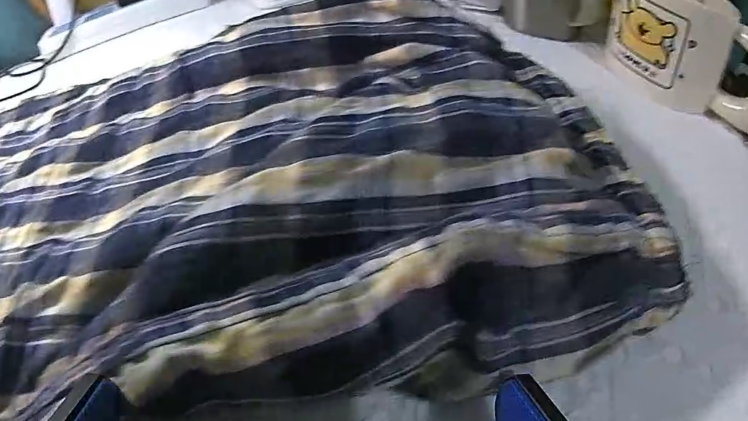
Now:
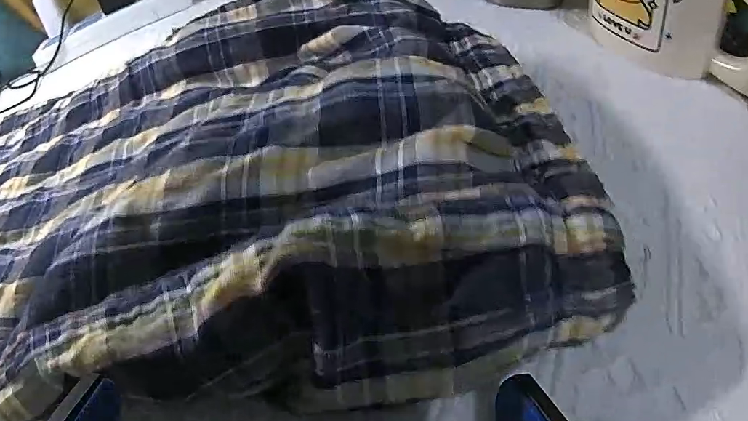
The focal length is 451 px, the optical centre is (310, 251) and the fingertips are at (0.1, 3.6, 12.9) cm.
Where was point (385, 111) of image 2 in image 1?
[496, 129]
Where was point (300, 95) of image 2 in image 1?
[408, 104]
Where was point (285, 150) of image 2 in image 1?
[416, 155]
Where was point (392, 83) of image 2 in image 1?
[495, 103]
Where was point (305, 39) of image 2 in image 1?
[371, 51]
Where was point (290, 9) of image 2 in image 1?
[356, 20]
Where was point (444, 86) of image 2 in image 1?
[538, 112]
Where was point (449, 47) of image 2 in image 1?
[515, 75]
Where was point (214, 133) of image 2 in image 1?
[330, 130]
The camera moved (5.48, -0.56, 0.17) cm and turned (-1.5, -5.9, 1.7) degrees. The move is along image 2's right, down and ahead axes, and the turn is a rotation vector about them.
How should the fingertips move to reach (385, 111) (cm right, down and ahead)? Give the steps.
Same point in image 1: (496, 129)
Lens distortion: too large to triangulate
Depth by eye ~ 13.5 cm
Right of the camera ~ 2.3 cm
Down from the camera ~ -4.4 cm
From the fingertips = (right, down, depth) - fingertips = (2.3, -4.4, 13.5) - (0.1, 3.6, 12.9) = (2.2, -8.0, 0.6) cm
Between the fingers? no
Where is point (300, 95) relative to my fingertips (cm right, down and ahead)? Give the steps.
Same point in image 1: (408, 104)
Lens distortion: small
Without the rotation = (408, 104) rotated by (1.5, 5.9, -1.7) degrees = (454, 83)
Shift in x = 454 - 300 = 154 px
Pixels from centre = 454 - 310 = 144 px
Depth = (focal length * move right - pixels from centre * move ahead) / shift = (451 * 5.48 - 144 * 0.17) / 154 = (2471.48 - 24.48) / 154 = 2447 / 154 = 15.9 cm
Right of the camera ~ -0.4 cm
Down from the camera ~ -5.8 cm
From the fingertips = (right, down, depth) - fingertips = (-0.4, -5.8, 15.9) - (0.1, 3.6, 12.9) = (-0.5, -9.4, 3.0) cm
Between the fingers? no
